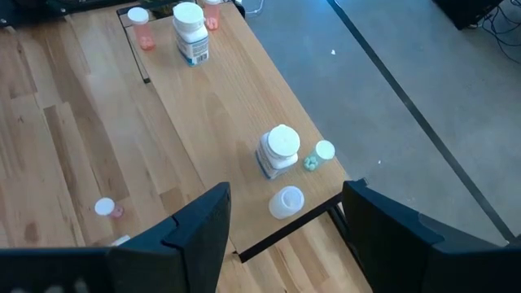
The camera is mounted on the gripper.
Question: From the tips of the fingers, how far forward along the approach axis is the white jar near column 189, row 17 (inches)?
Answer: roughly 11.7 inches

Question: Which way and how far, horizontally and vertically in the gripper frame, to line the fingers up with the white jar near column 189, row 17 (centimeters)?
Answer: left: 11.5 centimeters; up: 9.5 centimeters

